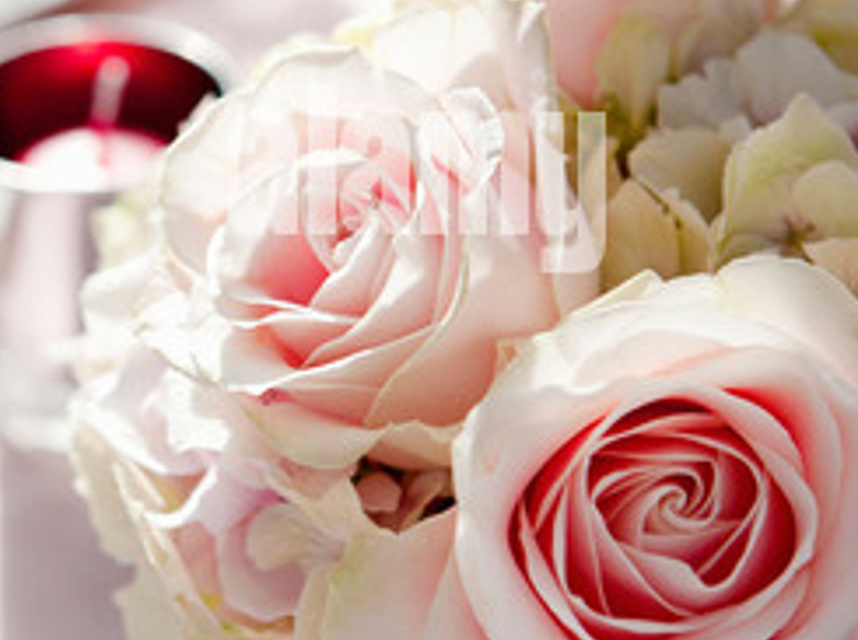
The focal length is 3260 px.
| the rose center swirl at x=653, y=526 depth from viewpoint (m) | 0.442 |
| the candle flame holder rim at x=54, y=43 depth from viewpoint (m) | 0.634 |
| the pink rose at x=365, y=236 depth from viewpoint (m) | 0.442 |
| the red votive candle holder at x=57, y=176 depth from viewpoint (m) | 0.606 |
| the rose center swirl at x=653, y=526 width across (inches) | 1.4 |
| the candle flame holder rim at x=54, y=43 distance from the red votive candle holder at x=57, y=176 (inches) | 1.5 |
